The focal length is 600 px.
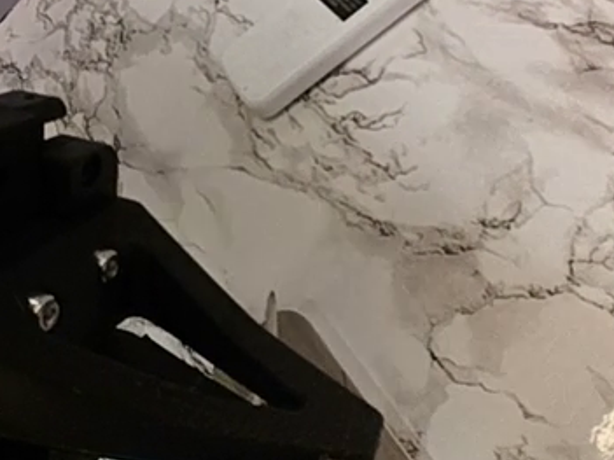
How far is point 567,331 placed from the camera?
0.697ft

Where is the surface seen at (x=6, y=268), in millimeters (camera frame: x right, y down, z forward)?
(-55, 8, 101)

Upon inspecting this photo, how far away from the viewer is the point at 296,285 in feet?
0.885

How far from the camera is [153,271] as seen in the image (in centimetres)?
12.4

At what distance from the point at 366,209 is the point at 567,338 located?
105mm

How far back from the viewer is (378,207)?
26.6cm

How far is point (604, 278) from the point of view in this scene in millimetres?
213

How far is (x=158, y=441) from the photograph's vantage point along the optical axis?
0.298 feet

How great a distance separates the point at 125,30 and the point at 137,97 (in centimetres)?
7.1

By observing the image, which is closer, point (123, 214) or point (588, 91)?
point (123, 214)

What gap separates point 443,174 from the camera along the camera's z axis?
259 millimetres

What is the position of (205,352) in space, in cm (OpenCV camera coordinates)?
(-2.0, 2.5, 12.0)

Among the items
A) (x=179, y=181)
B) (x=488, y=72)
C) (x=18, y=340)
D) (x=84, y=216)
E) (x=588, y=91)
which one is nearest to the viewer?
(x=18, y=340)

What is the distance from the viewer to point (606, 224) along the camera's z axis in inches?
8.65

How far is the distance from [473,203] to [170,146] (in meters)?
0.176

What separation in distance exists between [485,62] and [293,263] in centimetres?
13.0

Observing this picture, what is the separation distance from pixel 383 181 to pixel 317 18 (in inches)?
3.84

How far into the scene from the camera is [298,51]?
0.300 metres

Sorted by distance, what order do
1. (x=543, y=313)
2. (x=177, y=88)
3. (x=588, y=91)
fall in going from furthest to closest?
(x=177, y=88) > (x=588, y=91) > (x=543, y=313)

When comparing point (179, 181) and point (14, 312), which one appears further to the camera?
point (179, 181)

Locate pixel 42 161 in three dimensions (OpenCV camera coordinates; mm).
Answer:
(-56, -14, 119)
